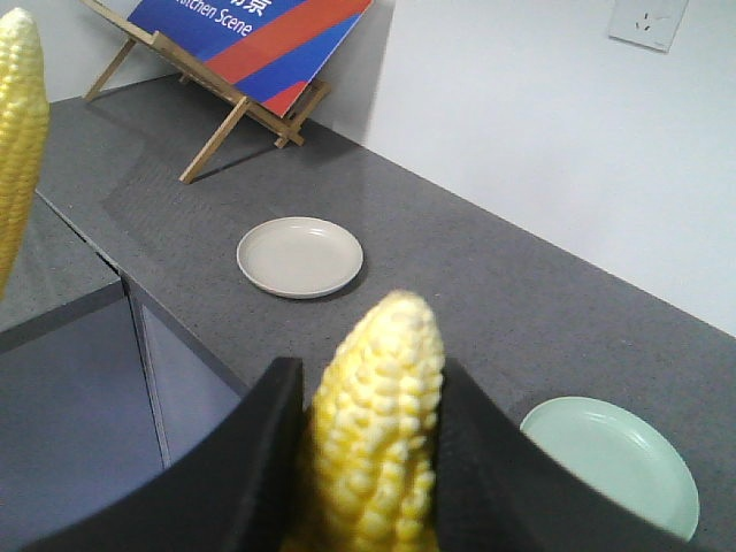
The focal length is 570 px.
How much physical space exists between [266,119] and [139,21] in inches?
15.74

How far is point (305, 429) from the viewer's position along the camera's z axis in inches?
3.39

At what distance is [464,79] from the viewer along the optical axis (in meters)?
0.990

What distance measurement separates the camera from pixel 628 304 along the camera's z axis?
0.846 m

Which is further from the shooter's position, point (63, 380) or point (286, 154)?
point (286, 154)

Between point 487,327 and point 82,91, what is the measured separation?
1.036 meters

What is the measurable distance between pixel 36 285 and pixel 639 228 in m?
0.875

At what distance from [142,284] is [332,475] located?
0.796 metres

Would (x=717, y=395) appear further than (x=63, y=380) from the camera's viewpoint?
No

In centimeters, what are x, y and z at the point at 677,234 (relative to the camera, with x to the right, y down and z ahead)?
(44.5, -3.6, 83.0)

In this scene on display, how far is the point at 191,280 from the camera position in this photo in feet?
2.688

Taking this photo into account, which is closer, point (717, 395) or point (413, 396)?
point (413, 396)

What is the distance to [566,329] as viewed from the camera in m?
0.796

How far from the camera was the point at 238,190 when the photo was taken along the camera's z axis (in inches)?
40.23

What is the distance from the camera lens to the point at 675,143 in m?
0.788

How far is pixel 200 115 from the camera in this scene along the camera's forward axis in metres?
1.254

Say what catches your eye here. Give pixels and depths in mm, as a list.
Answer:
- wooden easel (231, 94): 1014 mm
- beige plate (300, 257): 877 mm
- green plate (610, 466): 626 mm

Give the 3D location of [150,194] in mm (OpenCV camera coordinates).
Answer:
(-383, -111, 986)
